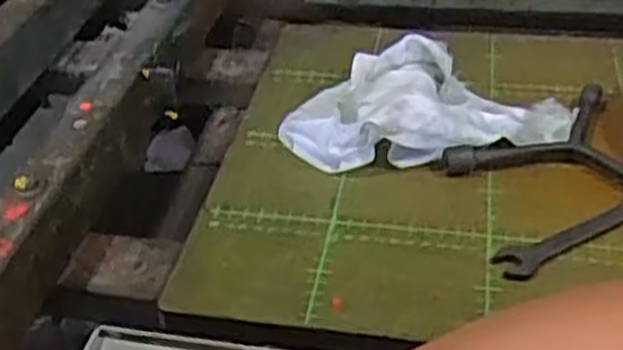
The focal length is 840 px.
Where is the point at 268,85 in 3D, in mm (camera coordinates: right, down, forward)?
(-38, -77, 729)

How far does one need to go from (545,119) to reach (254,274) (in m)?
0.275

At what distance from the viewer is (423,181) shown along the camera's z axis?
1.980 ft

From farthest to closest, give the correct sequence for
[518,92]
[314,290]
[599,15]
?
[599,15], [518,92], [314,290]

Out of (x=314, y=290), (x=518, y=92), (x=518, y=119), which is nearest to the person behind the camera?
(x=314, y=290)

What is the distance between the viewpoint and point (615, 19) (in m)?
0.857

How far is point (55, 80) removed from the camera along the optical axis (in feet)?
2.627

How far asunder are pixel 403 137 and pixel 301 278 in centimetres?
14.2

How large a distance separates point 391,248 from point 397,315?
0.060 meters

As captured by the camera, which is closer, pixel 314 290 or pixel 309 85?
pixel 314 290

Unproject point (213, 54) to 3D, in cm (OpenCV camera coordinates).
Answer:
(-9.0, -11.0, 77.6)

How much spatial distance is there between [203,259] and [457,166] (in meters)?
0.197

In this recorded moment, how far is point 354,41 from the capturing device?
0.781 m

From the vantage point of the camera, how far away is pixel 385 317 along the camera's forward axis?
0.493 m

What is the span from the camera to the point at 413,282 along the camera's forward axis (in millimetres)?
515

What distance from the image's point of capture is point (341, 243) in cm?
54.9

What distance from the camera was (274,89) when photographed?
0.730m

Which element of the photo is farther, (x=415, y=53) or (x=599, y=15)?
(x=599, y=15)

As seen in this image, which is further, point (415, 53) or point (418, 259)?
point (415, 53)

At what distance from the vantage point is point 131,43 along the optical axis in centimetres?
67.8

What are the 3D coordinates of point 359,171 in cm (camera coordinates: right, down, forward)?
(3.5, -0.3, 61.7)

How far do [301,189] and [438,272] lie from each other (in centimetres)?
12.6

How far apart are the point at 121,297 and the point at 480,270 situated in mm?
230
